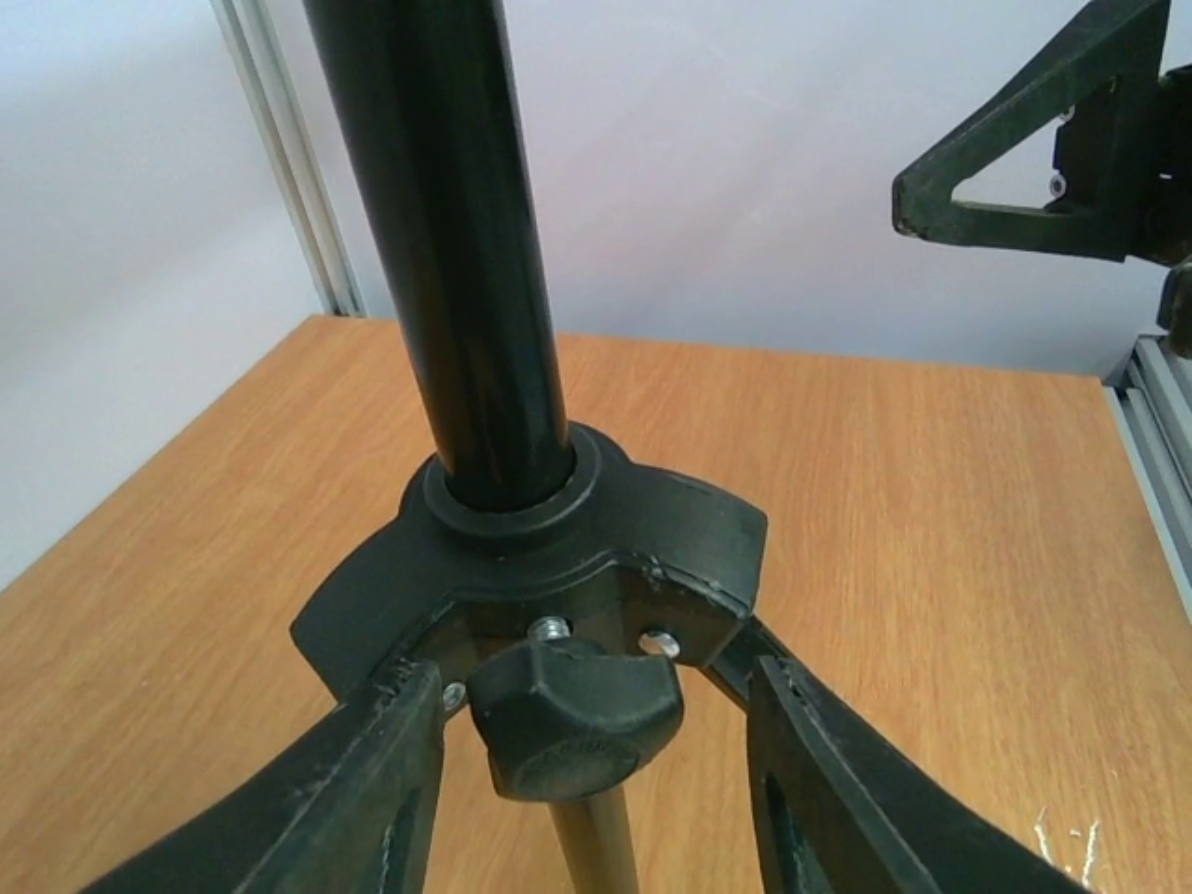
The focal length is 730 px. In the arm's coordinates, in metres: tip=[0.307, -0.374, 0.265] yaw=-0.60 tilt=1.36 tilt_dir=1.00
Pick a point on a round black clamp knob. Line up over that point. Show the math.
Round black clamp knob: at (572, 717)
Spot straight below the gripper: (595, 699)
Offset right in the image ≈ -0.002 m
Offset up in the image ≈ -0.008 m
Image right, in the arm's axes = (cos(yaw), sin(yaw)) = (cos(-0.60), sin(-0.60)) = (0.825, -0.565)
Image up, in the arm's axes = (-sin(yaw), cos(yaw)) = (0.565, 0.825)
Move = offset right × image right + offset up × image up = -0.002 × (0.825, -0.565) + (-0.008) × (0.565, 0.825) = (-0.006, -0.005) m
New position = tip + move = (0.307, -0.374) + (-0.006, -0.005) = (0.301, -0.379) m
Distance to move = √((-0.006)² + (-0.005)²) = 0.008 m
Lined up before moving (within 0.02 m)? 0.008 < 0.02, so yes
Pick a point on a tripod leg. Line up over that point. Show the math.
Tripod leg: at (589, 824)
Spot straight below the gripper: (595, 699)
Offset right in the image ≈ -0.013 m
Offset up in the image ≈ 0.026 m (measured parallel to the ground, though from here the point appears below the landing spot)
Image right, in the arm's axes = (cos(yaw), sin(yaw)) = (cos(-0.60), sin(-0.60)) = (0.825, -0.565)
Image up, in the arm's axes = (-sin(yaw), cos(yaw)) = (0.565, 0.825)
Move = offset right × image right + offset up × image up = -0.013 × (0.825, -0.565) + 0.026 × (0.565, 0.825) = (0.004, 0.029) m
New position = tip + move = (0.307, -0.374) + (0.004, 0.029) = (0.311, -0.345) m
Distance to move = √(0.004² + 0.029²) = 0.029 m
Lined up before moving (within 0.02 m)? 0.029 ≥ 0.02, so no
